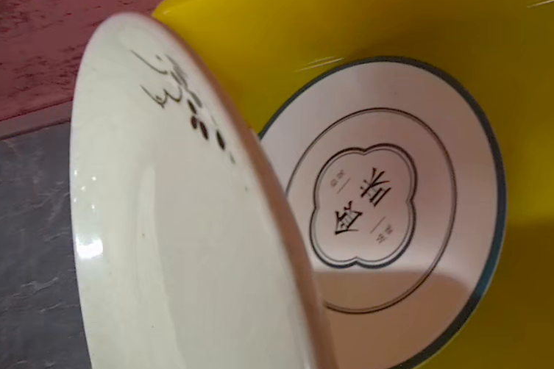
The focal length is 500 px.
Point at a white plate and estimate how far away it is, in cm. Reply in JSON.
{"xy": [380, 142], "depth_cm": 30.5}
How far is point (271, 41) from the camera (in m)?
0.350
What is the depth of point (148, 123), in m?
0.150
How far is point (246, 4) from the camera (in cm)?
31.8
